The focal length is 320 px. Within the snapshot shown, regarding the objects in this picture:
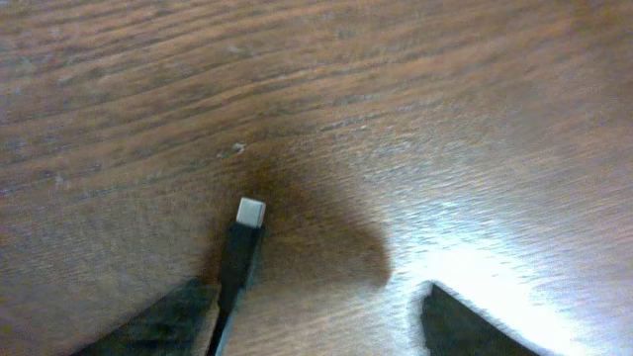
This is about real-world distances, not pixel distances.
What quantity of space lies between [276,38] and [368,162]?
0.048m

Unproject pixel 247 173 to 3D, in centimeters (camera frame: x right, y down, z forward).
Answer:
(-2.0, -0.1, 9.9)

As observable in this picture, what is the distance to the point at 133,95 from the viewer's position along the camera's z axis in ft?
0.302

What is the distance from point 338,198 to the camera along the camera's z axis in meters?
0.105

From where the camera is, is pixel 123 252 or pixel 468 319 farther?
pixel 123 252

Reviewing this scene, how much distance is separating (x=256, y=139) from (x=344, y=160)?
2.9 cm

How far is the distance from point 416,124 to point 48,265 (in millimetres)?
121

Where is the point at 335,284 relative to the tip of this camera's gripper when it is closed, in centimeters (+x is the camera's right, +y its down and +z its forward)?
(0.8, 0.1, 1.3)

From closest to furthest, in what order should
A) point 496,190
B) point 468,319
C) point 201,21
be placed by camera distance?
point 468,319 → point 201,21 → point 496,190

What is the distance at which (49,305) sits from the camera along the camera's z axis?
0.313 feet

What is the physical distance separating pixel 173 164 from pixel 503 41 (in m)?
0.114

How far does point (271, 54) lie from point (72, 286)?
0.302 ft

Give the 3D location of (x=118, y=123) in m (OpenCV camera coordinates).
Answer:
(-0.057, -0.016, 0.092)

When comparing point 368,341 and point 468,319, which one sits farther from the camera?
point 368,341

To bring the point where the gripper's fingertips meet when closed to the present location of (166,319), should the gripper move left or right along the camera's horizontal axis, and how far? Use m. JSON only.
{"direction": "left", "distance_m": 0.032}

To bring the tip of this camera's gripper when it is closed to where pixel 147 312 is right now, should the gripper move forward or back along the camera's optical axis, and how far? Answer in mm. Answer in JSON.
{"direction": "back", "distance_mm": 26}

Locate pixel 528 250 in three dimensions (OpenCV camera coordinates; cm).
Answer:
(7.9, 2.7, 11.8)

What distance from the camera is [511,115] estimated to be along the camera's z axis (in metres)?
0.110

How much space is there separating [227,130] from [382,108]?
4.9cm

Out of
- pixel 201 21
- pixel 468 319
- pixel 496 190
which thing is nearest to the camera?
pixel 468 319

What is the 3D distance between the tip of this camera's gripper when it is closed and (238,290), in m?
0.024

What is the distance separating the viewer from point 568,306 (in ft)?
0.404

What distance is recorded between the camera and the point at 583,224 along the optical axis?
0.120m

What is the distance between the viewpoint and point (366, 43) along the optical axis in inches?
3.94

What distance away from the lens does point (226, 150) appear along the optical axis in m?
0.098

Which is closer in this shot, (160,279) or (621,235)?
(160,279)

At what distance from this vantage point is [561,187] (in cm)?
11.7
